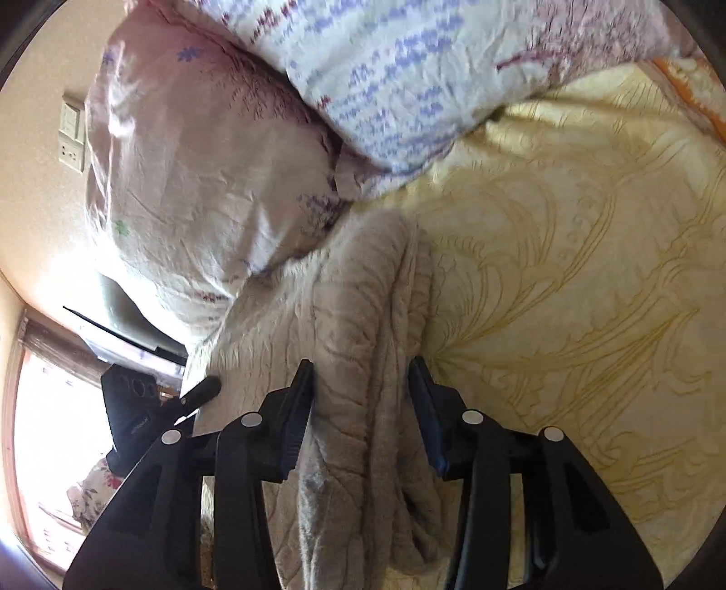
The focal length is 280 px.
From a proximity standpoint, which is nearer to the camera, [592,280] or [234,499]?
[234,499]

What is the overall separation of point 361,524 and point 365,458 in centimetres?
2.8

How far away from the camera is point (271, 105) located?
0.618 feet

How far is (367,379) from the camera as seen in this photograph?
109 mm

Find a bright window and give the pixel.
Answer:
(50, 435)

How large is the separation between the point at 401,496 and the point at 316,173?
0.797 ft

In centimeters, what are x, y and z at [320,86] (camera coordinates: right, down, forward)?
(-3.1, -15.3, 16.3)

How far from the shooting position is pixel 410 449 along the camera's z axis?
0.340 ft

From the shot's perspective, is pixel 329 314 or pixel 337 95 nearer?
pixel 329 314

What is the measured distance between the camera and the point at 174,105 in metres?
0.15

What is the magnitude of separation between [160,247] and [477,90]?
1.060ft

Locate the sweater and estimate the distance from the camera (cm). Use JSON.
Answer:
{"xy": [359, 318], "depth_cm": 11.8}

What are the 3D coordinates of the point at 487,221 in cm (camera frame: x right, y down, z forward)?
(7.1, -4.1, 14.4)

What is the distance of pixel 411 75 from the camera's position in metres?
0.14

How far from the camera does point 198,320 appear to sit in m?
0.37

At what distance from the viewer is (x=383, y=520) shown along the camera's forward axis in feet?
0.26

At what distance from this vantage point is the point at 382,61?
13.3 cm

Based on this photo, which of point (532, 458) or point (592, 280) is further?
point (592, 280)

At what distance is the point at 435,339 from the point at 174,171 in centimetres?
25.1

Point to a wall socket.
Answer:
(72, 155)
